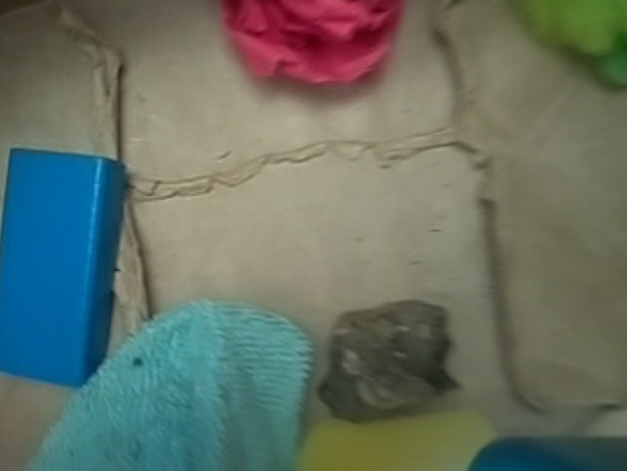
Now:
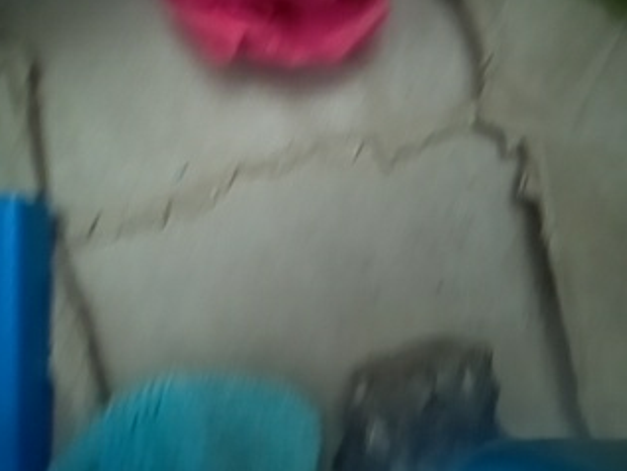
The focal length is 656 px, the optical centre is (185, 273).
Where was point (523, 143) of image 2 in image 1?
[490, 159]
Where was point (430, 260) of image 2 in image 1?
[408, 242]
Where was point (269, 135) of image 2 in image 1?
[294, 135]
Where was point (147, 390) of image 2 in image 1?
[183, 311]
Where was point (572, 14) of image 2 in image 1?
[538, 64]
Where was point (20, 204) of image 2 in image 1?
[107, 166]
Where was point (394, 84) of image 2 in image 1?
[394, 105]
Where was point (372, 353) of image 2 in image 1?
[356, 309]
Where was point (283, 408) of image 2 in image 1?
[282, 338]
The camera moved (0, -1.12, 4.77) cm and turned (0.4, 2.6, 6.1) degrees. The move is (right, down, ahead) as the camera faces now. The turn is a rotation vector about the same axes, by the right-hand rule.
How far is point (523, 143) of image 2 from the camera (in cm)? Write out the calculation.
In image 1: (490, 159)
Lens distortion: too large to triangulate
Depth ≈ 14.1 cm
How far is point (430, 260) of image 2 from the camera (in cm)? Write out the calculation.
In image 1: (408, 242)
Lens distortion: small
Without the rotation = (408, 242) rotated by (-0.4, -2.6, -6.1) degrees = (371, 225)
Shift in x = 371 - 430 = -59 px
Pixels from centre = 371 - 185 = 186 px
Depth = (focal length × move right - pixels from centre × move ahead) / shift = (656 × 0 - 186 × 4.77) / (-59) = (0 - 887.22) / (-59) = -887.22 / (-59) = 15.0 cm
